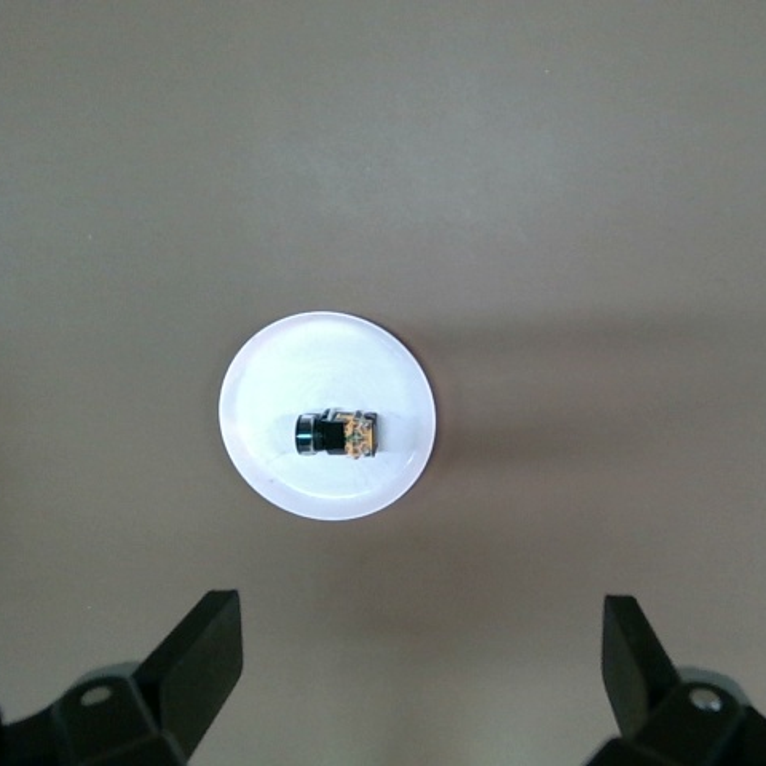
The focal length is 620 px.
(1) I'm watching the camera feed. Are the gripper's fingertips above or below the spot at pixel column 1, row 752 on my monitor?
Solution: In the picture, the gripper's fingertips are above the spot at pixel column 1, row 752.
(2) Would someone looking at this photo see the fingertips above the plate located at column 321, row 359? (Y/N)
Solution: N.
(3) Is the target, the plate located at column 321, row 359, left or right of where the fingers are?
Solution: That's left.
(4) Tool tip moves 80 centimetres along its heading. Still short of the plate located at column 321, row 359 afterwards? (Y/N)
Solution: N.
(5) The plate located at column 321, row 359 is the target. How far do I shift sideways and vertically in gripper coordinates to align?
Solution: It's 11.0 centimetres to the left and 3.9 centimetres up in the gripper's frame.
